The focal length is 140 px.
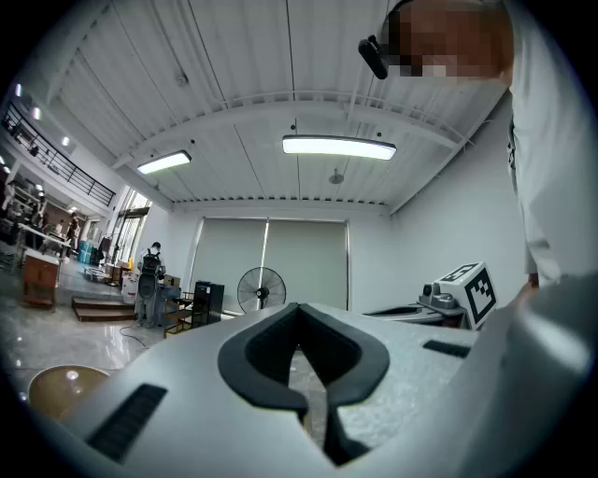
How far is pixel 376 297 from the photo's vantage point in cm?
236.4

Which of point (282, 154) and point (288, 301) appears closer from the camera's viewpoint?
point (282, 154)

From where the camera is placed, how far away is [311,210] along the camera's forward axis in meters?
3.009

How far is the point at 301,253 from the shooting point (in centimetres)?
296.6

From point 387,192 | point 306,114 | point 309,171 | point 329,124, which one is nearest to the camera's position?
point 306,114

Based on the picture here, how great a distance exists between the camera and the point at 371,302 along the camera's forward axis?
233.9 centimetres

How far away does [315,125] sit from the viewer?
4.580 feet

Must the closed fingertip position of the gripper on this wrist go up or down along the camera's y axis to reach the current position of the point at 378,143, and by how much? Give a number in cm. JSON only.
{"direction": "up", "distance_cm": 99.2}

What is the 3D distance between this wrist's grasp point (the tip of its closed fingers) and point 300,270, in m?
2.828

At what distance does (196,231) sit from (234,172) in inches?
77.87

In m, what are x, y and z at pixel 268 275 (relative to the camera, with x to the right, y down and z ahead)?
(-0.403, 0.654, 2.184)

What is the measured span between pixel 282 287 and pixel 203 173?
244.7 centimetres

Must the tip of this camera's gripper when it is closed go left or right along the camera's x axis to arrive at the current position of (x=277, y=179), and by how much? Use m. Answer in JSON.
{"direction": "left", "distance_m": 0.293}

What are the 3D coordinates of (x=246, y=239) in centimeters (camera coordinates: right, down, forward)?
(-109.6, 10.5, 315.7)

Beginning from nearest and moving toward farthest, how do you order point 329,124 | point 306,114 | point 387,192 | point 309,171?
1. point 306,114
2. point 329,124
3. point 309,171
4. point 387,192

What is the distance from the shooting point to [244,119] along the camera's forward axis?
3.849 feet

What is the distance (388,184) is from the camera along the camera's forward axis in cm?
222.3

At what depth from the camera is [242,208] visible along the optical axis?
311.6 cm

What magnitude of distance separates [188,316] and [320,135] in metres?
3.303

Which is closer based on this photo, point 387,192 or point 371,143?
point 371,143

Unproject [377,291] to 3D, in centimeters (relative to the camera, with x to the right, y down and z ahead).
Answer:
(160.3, 110.2, 239.8)

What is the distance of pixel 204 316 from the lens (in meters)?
2.051

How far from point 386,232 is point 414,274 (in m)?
1.060

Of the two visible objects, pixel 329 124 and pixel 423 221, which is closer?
pixel 329 124

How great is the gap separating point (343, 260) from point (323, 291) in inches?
29.84

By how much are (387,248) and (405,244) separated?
15.59 inches

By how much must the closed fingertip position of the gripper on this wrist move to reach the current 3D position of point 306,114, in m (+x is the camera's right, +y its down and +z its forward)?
(0.118, -1.227, 1.016)
